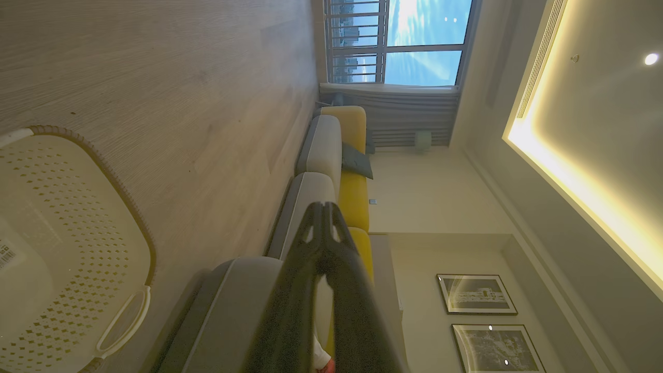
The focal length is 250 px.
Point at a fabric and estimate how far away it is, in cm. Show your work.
Pixel: (406, 109)
Opposite edges: (390, 84), (390, 145)
Size in the image = 145 − 84 = 61 px
True size ≈ 93.4 cm
Depth = focal length × true size ÷ size in the image = 250 × 93.4 ÷ 61 = 382.8 cm
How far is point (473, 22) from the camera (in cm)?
358.8
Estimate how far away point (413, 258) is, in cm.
276.4
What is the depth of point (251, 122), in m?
1.28
